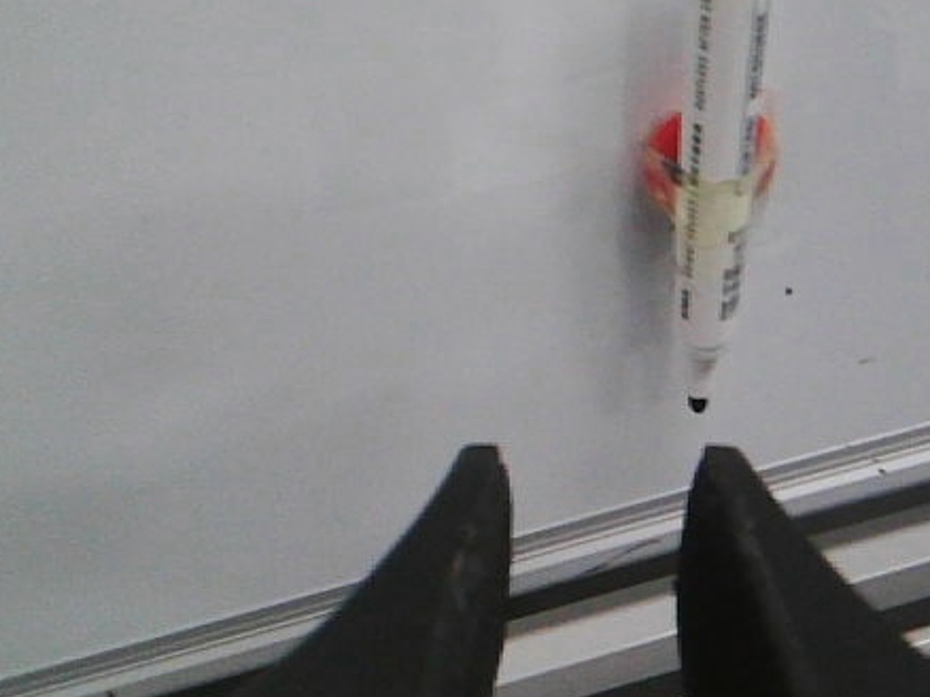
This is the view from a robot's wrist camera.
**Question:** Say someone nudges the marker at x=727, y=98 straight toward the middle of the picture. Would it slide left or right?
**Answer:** left

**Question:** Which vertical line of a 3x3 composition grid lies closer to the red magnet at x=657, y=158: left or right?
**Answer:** right

